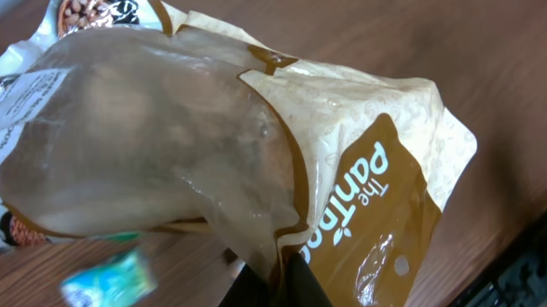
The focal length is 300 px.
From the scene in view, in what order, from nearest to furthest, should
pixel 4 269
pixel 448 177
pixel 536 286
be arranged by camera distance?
1. pixel 448 177
2. pixel 4 269
3. pixel 536 286

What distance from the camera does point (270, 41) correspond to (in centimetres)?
36.6

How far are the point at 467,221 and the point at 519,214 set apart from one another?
8.7 centimetres

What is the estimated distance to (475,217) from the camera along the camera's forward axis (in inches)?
15.92

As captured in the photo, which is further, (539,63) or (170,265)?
(539,63)

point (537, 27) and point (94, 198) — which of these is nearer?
point (94, 198)

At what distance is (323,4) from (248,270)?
14.88 inches

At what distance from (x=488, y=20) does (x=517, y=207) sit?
26.7 centimetres

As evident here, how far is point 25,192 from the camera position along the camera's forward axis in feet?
0.352

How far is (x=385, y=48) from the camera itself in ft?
1.281

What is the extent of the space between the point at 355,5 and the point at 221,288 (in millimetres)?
385

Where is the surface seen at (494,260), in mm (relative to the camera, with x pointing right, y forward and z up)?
(307, 407, -149)

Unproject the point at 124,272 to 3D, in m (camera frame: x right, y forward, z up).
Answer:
(-0.150, 0.302, -0.119)

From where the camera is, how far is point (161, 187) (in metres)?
0.108

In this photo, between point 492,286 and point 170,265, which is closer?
point 170,265

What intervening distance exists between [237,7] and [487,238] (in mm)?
449

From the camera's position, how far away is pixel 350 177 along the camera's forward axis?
0.106 m

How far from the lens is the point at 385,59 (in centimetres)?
39.0

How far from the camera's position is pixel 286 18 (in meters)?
0.370

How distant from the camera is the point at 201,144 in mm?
106

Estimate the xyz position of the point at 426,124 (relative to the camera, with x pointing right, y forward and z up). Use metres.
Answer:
(0.066, 0.129, 0.013)

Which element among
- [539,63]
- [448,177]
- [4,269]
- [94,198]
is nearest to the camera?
[94,198]

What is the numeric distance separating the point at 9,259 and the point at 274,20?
38.8 cm
